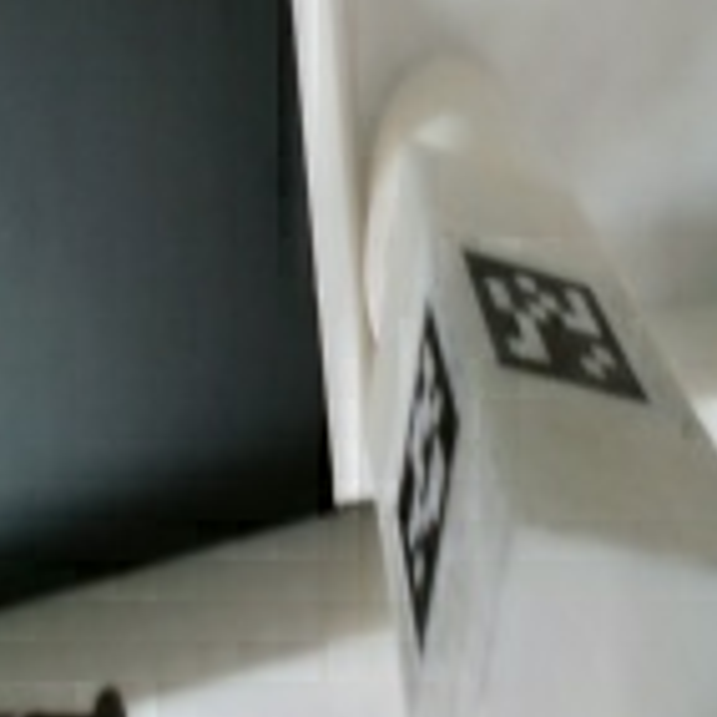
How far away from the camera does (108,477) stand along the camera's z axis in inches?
7.94

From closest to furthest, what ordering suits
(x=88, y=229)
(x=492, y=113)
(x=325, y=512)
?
(x=492, y=113) < (x=88, y=229) < (x=325, y=512)

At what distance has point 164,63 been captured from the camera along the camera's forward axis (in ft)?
0.557

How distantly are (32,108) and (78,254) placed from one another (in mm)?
20

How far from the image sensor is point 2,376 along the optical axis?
7.66 inches

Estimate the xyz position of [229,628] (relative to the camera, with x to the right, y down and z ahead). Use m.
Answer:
(-0.030, 0.036, 0.189)

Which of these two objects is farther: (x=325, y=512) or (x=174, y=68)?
(x=325, y=512)

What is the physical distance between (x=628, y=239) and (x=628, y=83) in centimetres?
2.0

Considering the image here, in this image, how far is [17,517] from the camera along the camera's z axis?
20.6 centimetres

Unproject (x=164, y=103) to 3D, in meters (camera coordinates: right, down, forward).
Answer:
(-0.041, -0.031, 0.172)

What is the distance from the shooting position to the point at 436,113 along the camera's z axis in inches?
6.15

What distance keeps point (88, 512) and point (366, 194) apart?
0.089 metres

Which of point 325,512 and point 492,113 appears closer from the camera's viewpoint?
point 492,113

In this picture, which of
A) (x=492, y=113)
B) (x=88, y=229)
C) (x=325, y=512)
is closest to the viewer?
(x=492, y=113)

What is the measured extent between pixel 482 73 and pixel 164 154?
0.069 m

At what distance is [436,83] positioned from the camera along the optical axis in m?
0.160

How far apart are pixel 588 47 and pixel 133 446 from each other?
119 mm

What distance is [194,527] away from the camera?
0.672 ft

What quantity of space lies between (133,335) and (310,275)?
42mm

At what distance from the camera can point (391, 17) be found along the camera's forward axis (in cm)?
16.2

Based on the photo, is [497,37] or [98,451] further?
[98,451]

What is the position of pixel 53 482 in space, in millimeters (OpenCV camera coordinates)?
(-75, 17, 203)

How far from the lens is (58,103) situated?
0.174m
